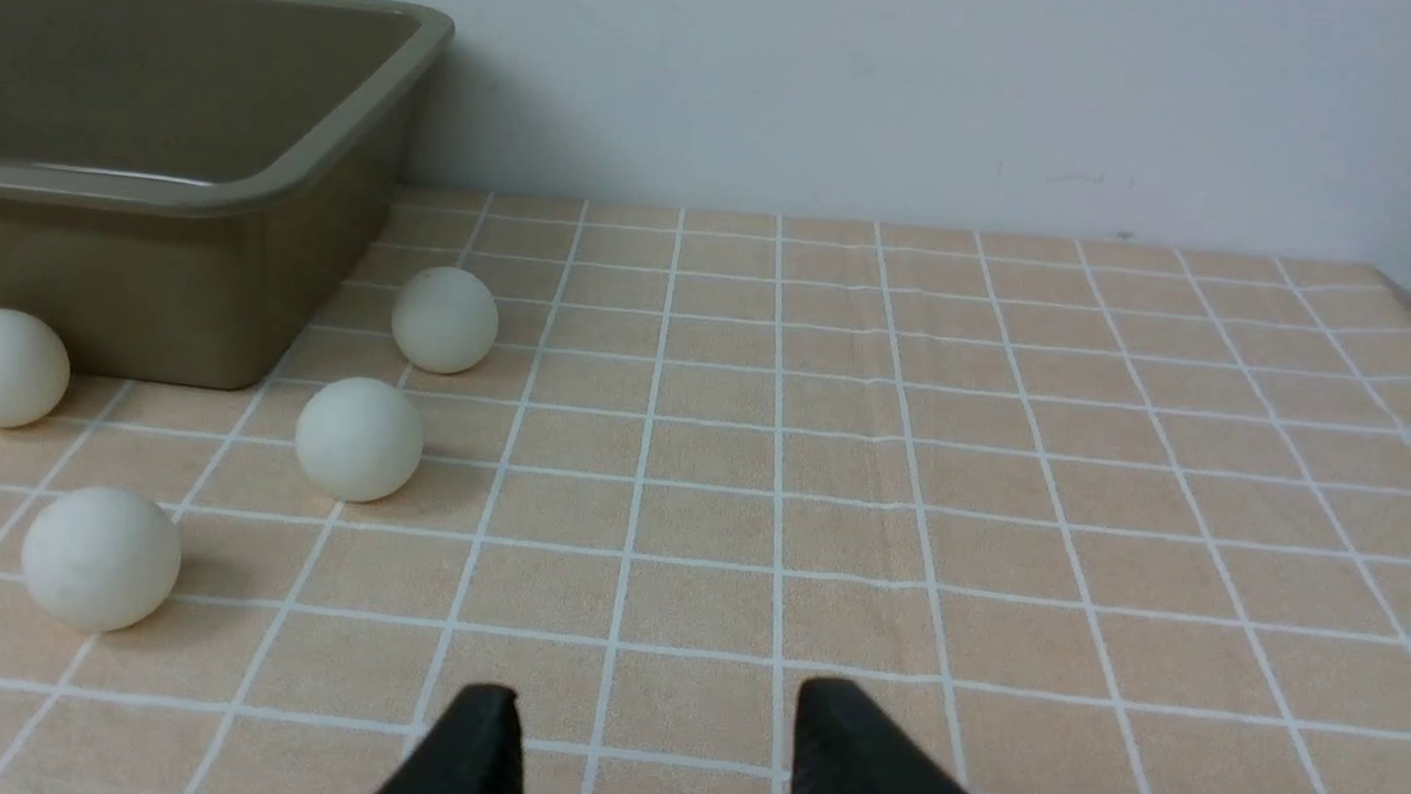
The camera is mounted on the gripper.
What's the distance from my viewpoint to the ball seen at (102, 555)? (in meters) 0.309
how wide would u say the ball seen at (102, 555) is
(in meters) 0.040
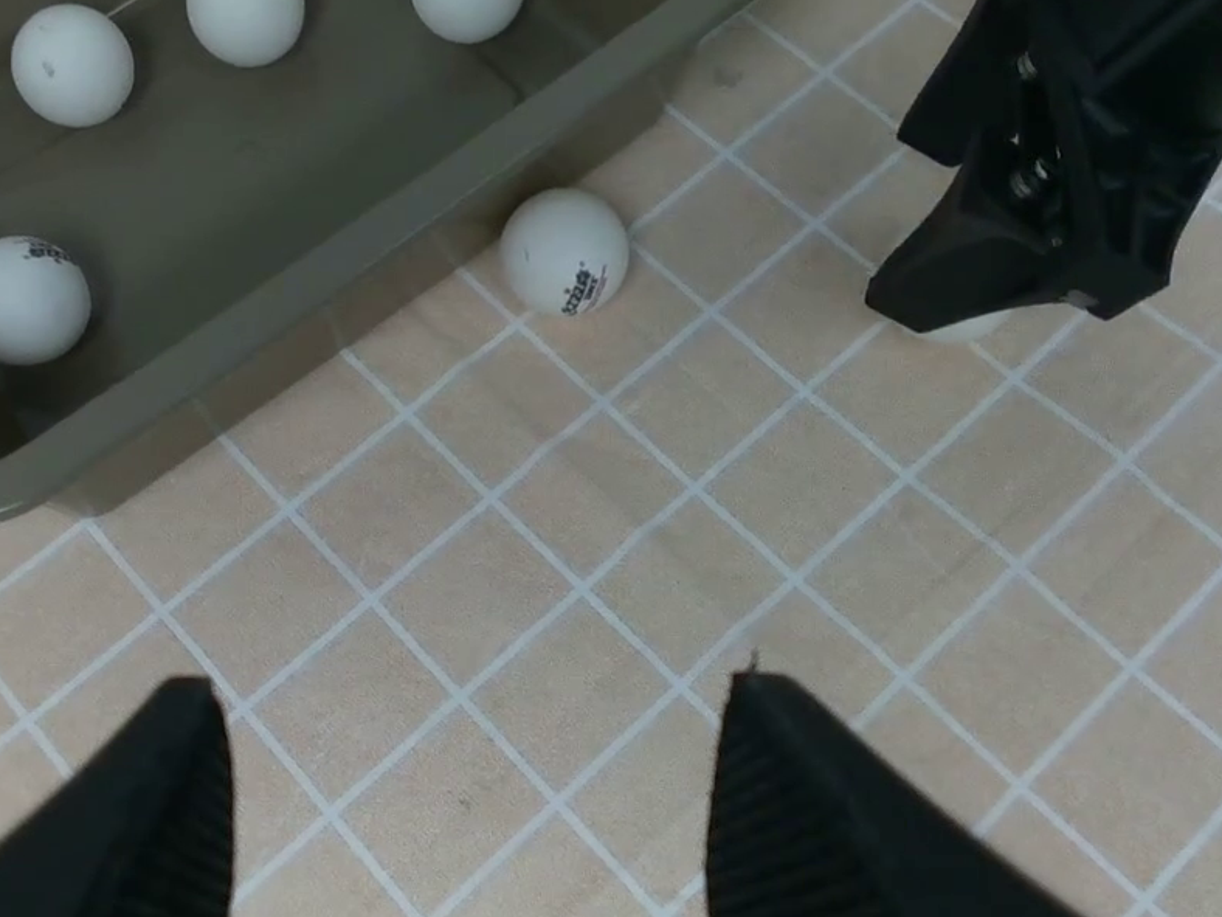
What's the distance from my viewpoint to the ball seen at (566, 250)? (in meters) 0.419
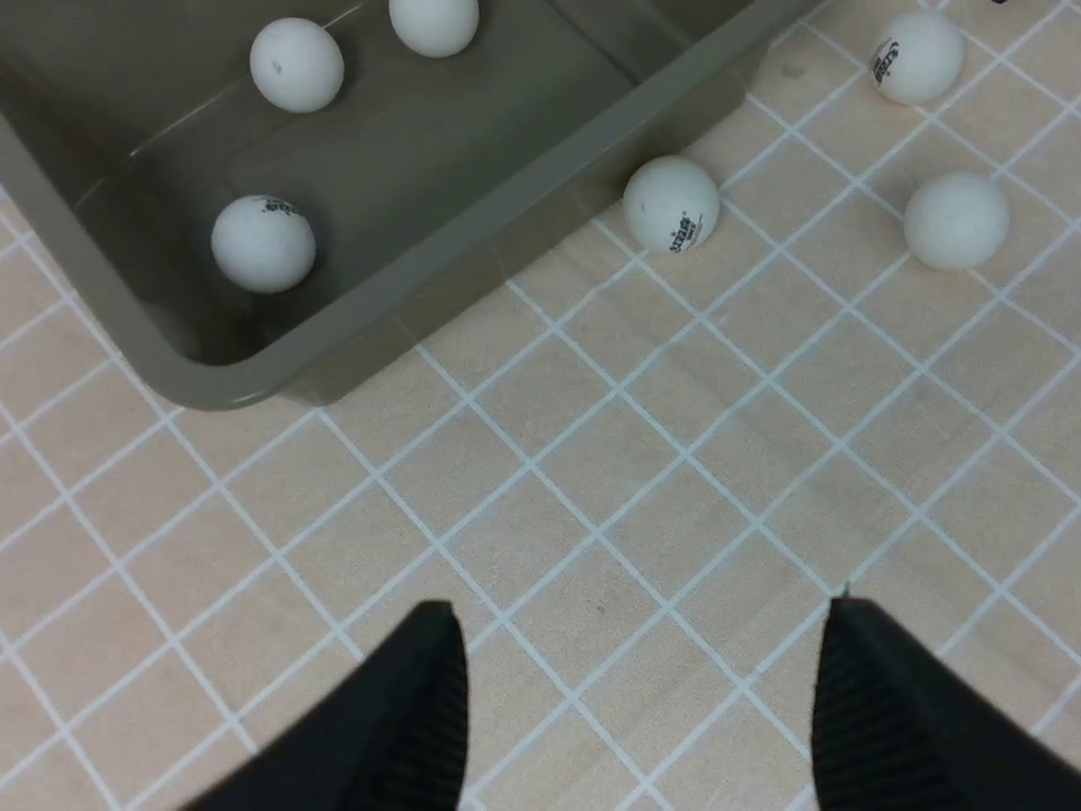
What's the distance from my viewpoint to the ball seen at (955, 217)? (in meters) 0.400
